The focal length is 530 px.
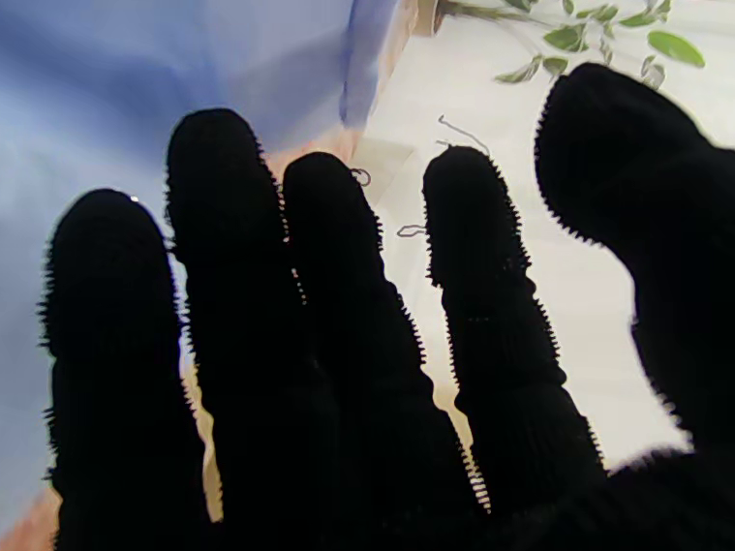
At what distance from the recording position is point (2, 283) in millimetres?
218

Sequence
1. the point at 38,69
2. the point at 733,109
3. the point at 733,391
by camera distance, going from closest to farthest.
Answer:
1. the point at 733,391
2. the point at 38,69
3. the point at 733,109

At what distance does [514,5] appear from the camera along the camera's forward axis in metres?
0.90

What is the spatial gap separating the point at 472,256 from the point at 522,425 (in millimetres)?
34

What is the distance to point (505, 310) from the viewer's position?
106 millimetres

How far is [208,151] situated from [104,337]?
3.7cm

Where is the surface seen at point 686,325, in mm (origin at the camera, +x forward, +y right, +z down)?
(59, 37, 6)

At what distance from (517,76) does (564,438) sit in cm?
77.6

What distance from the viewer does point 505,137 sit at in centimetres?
69.1

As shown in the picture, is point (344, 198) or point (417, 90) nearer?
point (344, 198)

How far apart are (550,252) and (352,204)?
508 mm

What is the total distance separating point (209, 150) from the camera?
9.9 cm

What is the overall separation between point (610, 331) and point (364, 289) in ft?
1.55

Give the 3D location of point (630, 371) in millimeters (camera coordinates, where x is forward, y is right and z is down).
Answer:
(481, 247, 89)

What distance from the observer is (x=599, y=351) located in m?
0.50

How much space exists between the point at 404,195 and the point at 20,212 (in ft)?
1.52

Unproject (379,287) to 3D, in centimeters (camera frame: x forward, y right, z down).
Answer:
(11.0, 0.3, 0.2)

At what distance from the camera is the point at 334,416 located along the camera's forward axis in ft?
0.30

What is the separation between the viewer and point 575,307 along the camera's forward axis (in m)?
0.53

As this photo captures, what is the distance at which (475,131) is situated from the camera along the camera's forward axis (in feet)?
2.31

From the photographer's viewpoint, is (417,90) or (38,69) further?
(417,90)

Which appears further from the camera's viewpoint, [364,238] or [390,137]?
[390,137]

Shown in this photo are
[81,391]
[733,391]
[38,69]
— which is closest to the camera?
[733,391]
